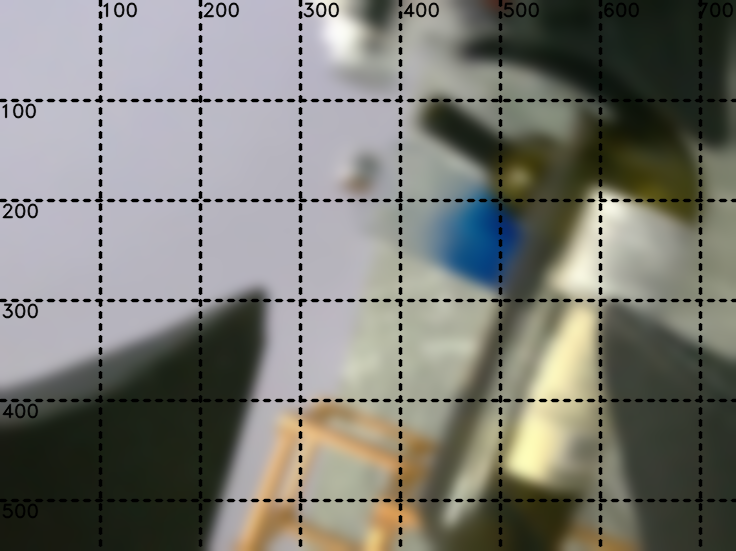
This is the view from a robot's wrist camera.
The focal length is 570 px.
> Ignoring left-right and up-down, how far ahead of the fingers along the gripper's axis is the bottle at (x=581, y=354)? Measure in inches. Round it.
1 inch.
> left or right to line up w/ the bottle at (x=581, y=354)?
Easy: right.
